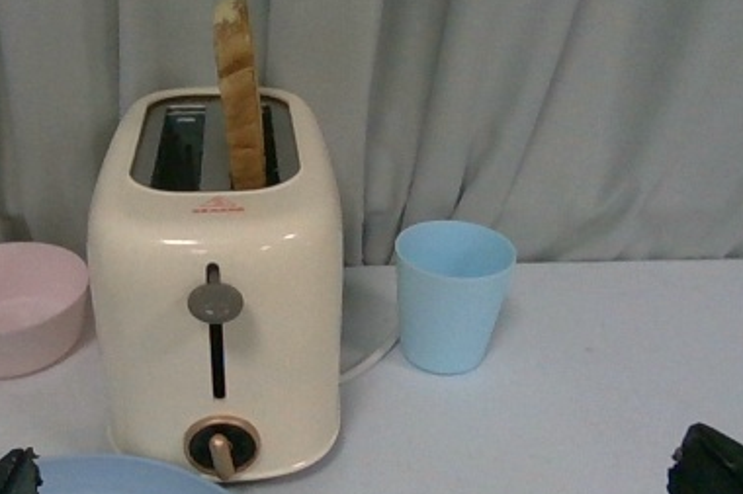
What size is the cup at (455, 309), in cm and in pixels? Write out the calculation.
Real span ≈ 10.4 cm
Opposite edges: (455, 221), (455, 373)
Span in pixels = 373 - 221 = 152 px
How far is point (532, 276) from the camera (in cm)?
62.9
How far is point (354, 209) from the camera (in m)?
0.596
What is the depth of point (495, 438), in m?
0.473
